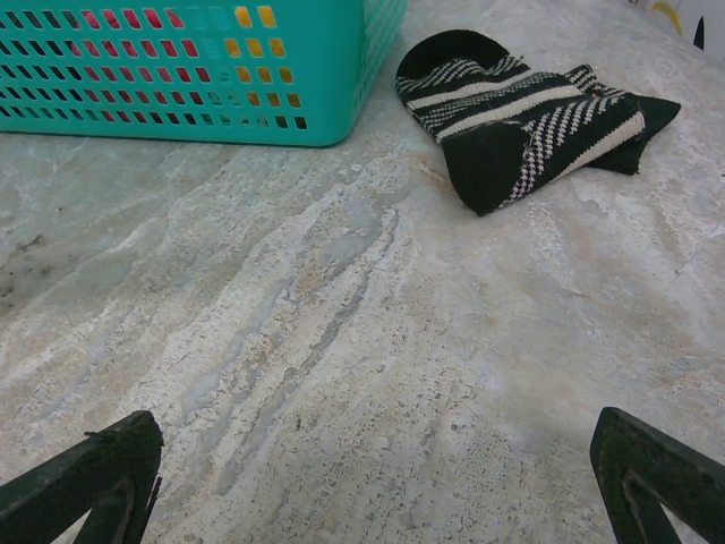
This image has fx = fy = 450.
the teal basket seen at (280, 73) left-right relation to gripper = left
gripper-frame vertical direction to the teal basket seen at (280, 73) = up
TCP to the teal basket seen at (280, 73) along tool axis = 5.9 inches
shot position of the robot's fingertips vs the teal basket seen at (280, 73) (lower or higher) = lower
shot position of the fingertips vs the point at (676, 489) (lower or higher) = higher
